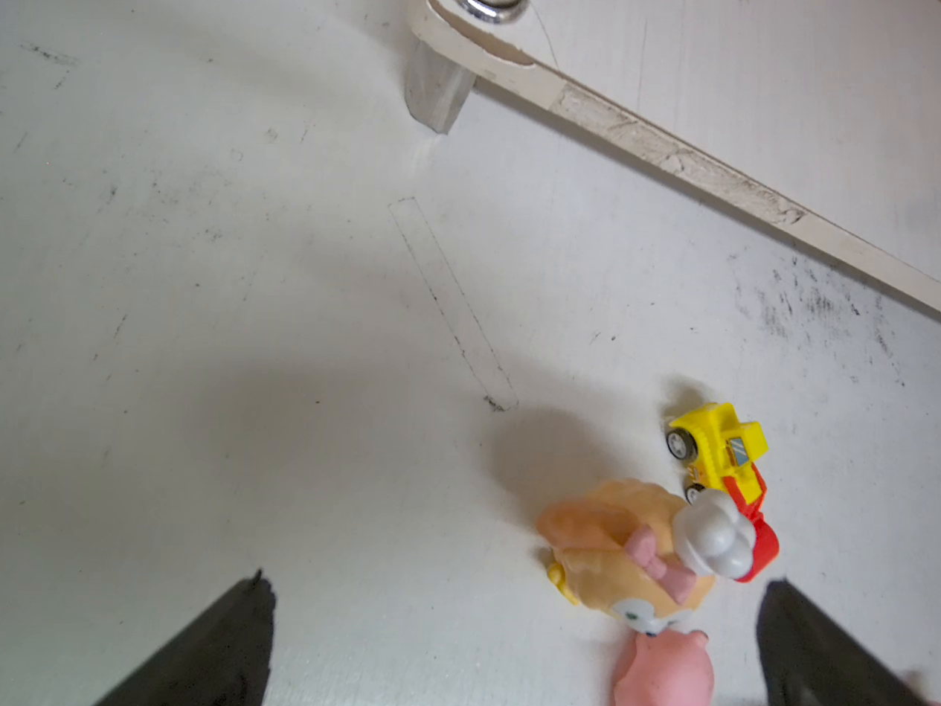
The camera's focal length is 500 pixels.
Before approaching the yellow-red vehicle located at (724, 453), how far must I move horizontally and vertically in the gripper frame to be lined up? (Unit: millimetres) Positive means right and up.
(89, -54)
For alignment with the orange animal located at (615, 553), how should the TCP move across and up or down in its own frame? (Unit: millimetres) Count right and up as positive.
(29, -35)
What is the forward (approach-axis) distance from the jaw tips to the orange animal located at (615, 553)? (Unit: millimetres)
41
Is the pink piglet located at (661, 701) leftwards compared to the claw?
No.
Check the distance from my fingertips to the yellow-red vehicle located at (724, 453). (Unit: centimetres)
14.8
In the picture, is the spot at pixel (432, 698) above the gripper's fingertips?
No.
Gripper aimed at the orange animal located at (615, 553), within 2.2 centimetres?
No.
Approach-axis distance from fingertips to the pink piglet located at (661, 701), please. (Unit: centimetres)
3.8
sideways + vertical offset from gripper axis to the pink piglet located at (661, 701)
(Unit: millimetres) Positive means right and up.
(51, -102)
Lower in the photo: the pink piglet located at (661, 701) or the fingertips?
The pink piglet located at (661, 701).
